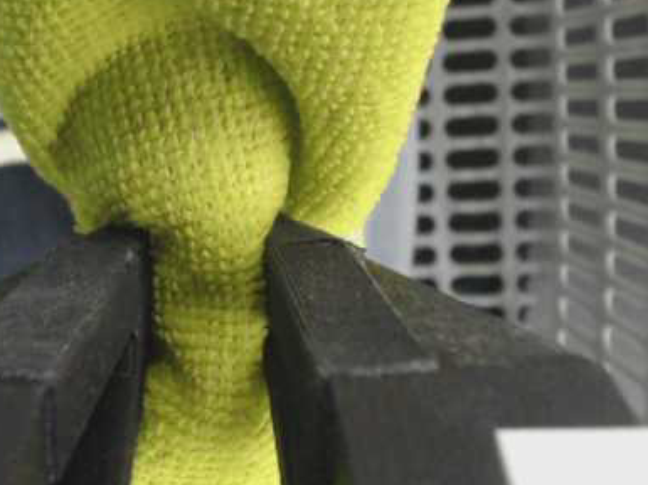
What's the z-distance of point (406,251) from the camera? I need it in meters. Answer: 0.437 m
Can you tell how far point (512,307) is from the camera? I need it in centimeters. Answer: 44.9 cm
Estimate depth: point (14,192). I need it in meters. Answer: 0.307 m
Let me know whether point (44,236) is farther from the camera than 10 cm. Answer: Yes
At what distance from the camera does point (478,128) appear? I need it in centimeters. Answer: 44.2 cm
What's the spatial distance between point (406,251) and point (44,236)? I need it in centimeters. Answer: 17.3 cm
